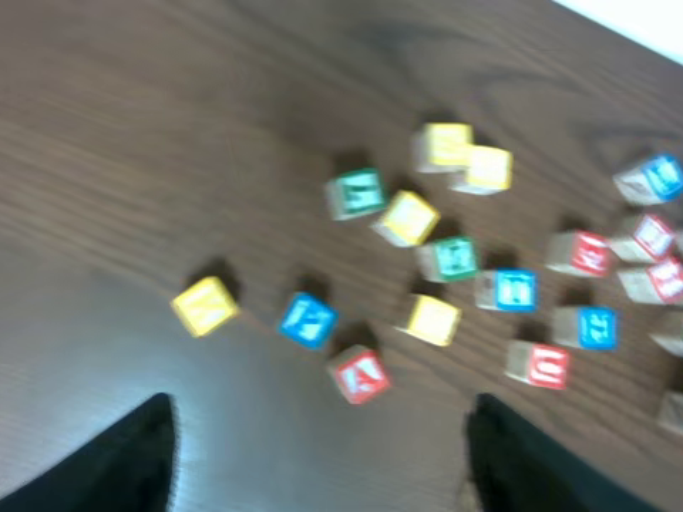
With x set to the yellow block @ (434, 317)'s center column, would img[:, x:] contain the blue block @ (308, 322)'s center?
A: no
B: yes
A

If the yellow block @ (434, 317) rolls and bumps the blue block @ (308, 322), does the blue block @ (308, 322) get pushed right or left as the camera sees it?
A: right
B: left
B

